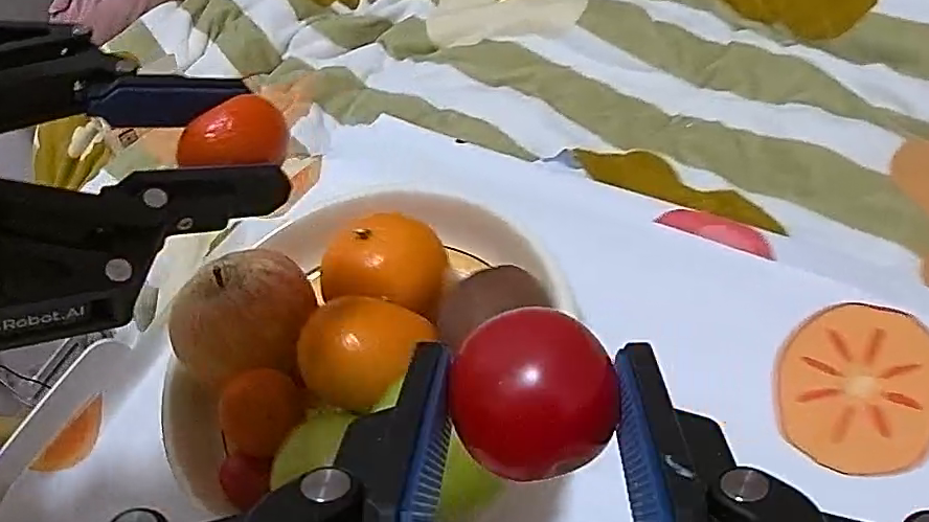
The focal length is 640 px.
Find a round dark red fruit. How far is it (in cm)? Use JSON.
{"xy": [534, 383], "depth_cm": 10.4}
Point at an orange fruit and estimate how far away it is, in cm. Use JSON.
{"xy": [859, 373], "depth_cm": 24.4}
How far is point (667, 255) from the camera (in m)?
0.314
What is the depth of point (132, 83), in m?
0.183
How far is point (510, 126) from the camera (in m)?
0.714
